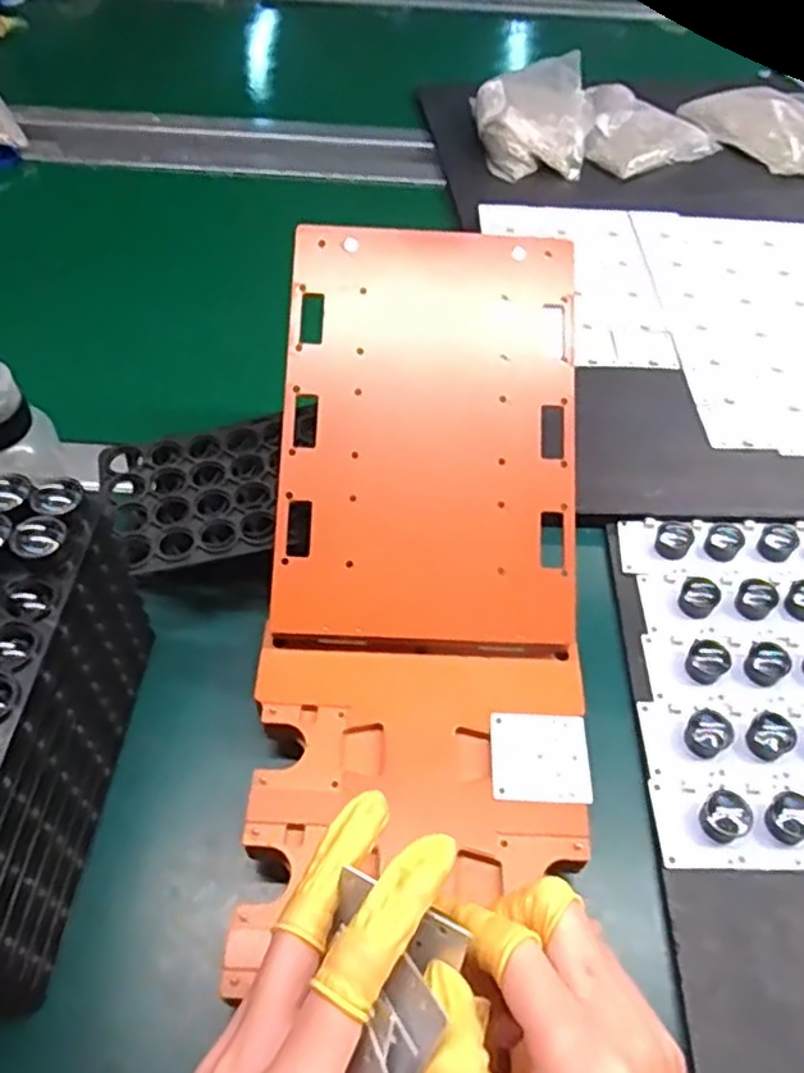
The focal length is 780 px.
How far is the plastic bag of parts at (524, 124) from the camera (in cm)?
81.7
